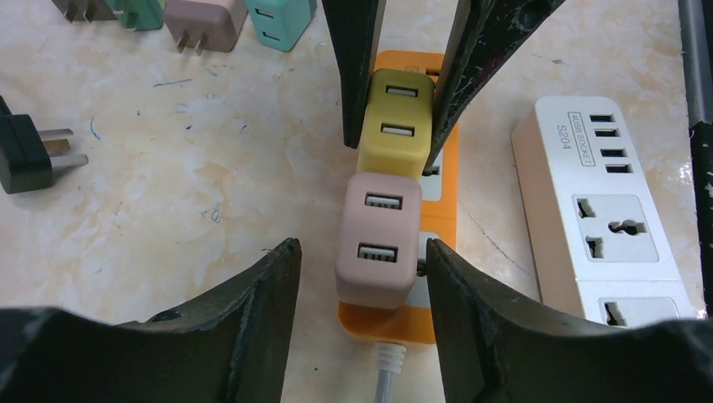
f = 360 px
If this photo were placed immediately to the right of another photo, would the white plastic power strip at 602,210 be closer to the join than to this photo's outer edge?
no
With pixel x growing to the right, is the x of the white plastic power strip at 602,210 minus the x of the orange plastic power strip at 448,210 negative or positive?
positive
